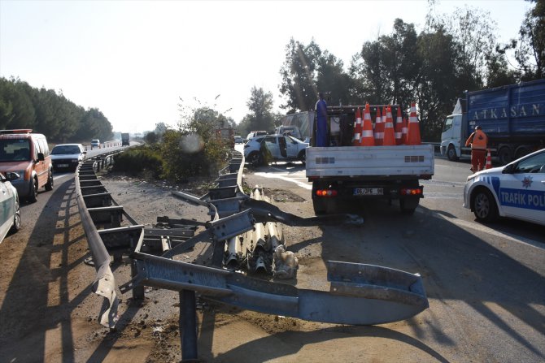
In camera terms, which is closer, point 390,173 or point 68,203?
point 390,173

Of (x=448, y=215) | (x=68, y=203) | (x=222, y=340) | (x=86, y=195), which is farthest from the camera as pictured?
(x=68, y=203)

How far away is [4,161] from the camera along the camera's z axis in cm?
1409

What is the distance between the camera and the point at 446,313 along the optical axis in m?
4.91

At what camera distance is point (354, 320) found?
4289mm

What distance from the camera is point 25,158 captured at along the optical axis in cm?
1428

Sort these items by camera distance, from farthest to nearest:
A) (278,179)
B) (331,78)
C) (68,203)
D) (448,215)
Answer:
(331,78) > (278,179) > (68,203) > (448,215)

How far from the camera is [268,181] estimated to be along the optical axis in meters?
17.8

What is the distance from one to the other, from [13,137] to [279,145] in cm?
1433

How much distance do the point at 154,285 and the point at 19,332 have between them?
196 cm

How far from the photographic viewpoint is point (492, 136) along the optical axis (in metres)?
23.4

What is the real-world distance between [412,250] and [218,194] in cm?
350

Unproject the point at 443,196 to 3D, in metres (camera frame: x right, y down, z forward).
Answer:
(4.54, 0.41, 12.91)

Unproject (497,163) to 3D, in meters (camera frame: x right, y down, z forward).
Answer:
(10.91, -0.87, 23.61)

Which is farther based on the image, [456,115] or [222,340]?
[456,115]

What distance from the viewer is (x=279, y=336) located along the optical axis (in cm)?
438

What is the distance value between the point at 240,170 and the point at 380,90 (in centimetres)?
4084

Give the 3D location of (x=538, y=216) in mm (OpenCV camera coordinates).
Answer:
(4375, 574, 7992)

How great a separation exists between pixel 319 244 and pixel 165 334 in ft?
13.0

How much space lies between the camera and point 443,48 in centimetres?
4484

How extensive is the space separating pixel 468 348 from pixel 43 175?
46.8 feet

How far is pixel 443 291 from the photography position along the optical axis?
18.3ft
